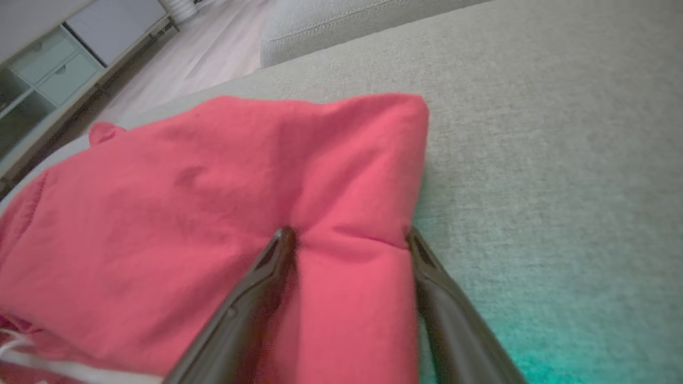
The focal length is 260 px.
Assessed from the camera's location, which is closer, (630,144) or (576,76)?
(630,144)

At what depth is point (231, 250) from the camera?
0.302 ft

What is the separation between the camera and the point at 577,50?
12.6cm

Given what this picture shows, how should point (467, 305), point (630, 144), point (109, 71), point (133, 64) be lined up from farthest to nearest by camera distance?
1. point (133, 64)
2. point (109, 71)
3. point (630, 144)
4. point (467, 305)

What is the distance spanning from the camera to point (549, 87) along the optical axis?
0.380 ft

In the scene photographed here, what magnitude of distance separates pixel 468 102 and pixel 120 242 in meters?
0.160

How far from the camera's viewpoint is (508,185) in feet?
0.310

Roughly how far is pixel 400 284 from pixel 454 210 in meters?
0.040

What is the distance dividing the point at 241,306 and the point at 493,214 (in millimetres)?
86

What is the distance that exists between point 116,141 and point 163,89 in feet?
6.105

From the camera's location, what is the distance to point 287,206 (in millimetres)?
101

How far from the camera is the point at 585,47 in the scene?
125mm

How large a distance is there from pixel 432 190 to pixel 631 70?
0.107 meters

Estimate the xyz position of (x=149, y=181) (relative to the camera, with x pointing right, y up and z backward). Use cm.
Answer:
(-7.5, 1.2, -10.1)

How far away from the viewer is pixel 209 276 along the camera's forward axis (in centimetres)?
8.7

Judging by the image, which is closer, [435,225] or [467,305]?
[467,305]

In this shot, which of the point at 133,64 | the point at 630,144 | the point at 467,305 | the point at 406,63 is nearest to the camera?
the point at 467,305

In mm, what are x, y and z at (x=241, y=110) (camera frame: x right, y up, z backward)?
(-39, 40, -103)

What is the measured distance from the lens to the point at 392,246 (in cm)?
8.2

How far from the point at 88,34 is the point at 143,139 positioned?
2523 mm

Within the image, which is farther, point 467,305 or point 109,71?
point 109,71

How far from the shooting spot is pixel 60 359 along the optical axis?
8.8cm

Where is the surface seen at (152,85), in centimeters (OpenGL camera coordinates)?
(-124.2, 84.2, -168.6)
